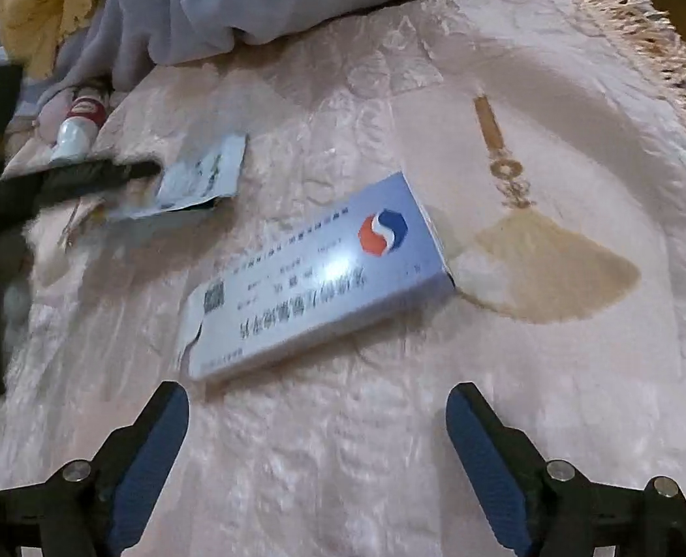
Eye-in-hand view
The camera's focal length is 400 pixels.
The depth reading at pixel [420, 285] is 13 cm.
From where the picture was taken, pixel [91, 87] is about 38 cm away.
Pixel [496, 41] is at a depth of 15 cm.
